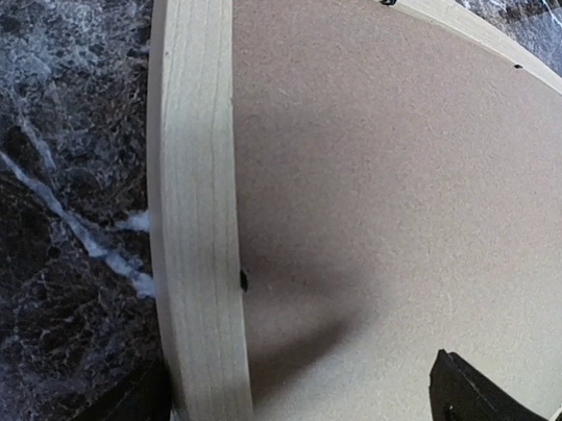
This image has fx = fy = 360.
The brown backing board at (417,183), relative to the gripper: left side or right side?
right

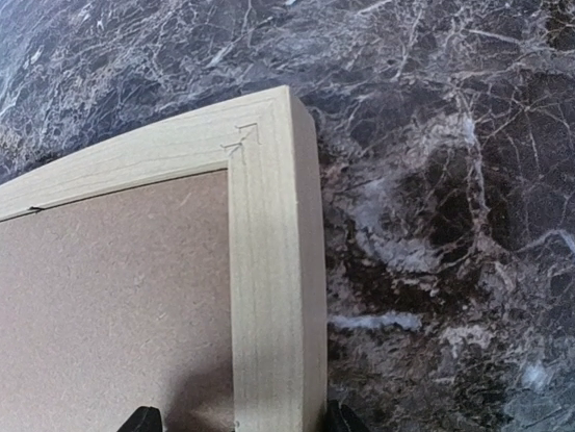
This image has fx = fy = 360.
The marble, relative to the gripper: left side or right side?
right

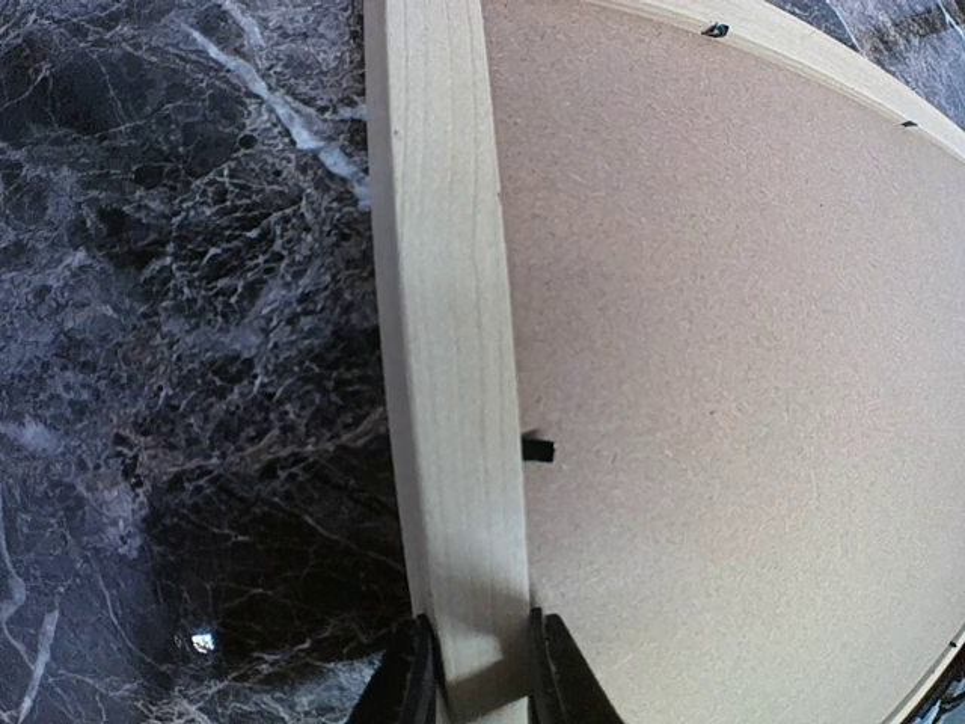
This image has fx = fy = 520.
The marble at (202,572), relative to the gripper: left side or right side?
left

